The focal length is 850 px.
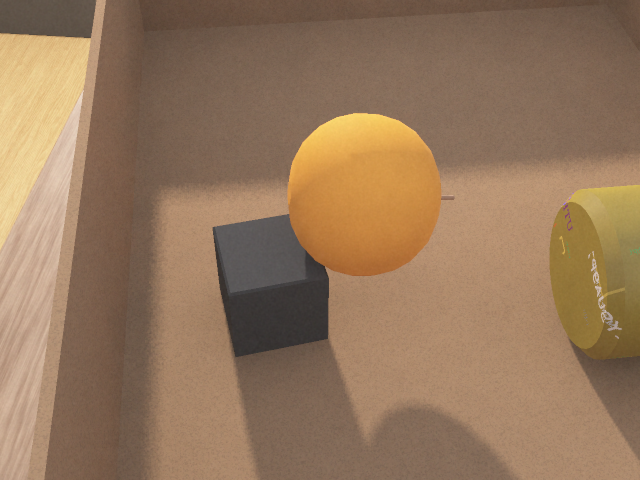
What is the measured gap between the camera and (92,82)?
432 millimetres

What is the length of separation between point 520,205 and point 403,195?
17.6 cm

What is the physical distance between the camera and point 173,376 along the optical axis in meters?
0.444

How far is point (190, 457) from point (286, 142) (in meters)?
0.249

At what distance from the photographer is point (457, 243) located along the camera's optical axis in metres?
0.515

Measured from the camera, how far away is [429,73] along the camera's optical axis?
0.645m

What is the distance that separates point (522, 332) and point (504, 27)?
322 millimetres

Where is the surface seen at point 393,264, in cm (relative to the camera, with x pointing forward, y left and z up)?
(40.9, -3.6, -1.2)

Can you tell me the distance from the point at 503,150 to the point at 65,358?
1.178ft

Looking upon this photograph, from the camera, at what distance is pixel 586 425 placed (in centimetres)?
42.4

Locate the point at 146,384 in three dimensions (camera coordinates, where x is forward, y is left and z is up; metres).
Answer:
(0.441, 0.090, -0.075)

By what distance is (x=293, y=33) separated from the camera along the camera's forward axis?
68.6cm

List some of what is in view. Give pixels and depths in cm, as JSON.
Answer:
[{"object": "block", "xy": [270, 286], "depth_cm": 42.1}]

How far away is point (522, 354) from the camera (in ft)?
1.493

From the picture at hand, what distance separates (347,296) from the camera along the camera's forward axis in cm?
48.4

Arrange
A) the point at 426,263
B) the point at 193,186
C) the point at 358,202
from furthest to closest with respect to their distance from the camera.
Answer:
the point at 193,186
the point at 426,263
the point at 358,202

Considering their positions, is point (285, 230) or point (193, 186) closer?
point (285, 230)

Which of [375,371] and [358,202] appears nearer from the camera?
[358,202]
